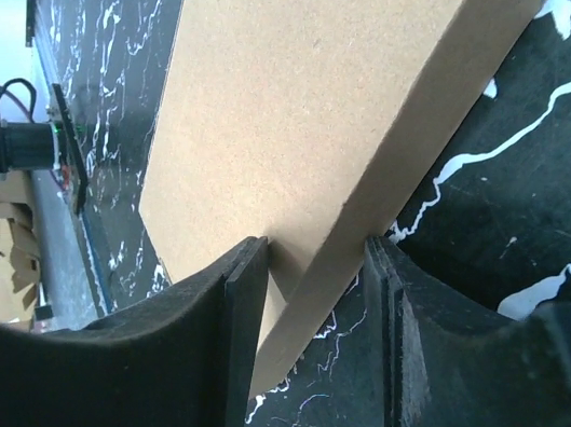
Query: What's the distance between the gripper's fingertips and the box located at (332, 58)?
Result: About 64mm.
